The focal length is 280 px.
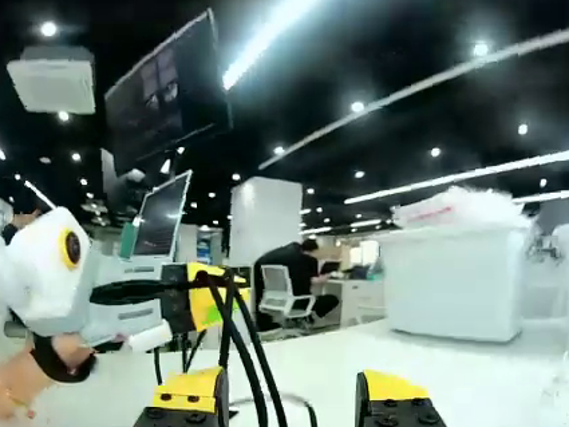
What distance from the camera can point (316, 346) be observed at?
2.042 ft

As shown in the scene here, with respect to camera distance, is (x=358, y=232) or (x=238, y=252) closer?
(x=238, y=252)

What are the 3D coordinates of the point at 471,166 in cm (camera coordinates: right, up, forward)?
(353.4, 96.5, 449.0)

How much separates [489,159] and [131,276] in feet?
18.437

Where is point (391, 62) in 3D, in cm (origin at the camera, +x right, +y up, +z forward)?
(110.2, 162.9, 254.2)

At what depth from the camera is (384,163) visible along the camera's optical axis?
16.375 ft

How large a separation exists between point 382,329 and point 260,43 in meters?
2.177

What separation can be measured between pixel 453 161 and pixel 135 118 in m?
5.130

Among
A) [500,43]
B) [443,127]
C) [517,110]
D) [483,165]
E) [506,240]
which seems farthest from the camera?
[483,165]

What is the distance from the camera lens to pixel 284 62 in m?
2.721

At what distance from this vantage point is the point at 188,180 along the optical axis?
0.706 metres

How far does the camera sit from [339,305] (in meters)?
3.456

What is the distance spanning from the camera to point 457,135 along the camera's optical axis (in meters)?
3.672

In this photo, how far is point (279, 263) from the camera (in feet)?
11.027

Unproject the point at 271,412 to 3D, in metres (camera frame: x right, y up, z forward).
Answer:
(-0.020, -0.256, 0.300)

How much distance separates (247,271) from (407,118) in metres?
3.639

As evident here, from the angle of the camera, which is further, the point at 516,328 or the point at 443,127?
the point at 443,127

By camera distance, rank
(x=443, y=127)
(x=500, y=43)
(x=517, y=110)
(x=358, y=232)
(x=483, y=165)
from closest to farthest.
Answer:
1. (x=500, y=43)
2. (x=517, y=110)
3. (x=443, y=127)
4. (x=483, y=165)
5. (x=358, y=232)

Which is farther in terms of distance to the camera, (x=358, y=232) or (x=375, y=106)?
(x=358, y=232)

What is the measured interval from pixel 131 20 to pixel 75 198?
188.73 inches

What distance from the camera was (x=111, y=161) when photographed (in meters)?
1.402

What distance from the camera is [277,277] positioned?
327.1 centimetres

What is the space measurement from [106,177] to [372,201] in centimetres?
544.3
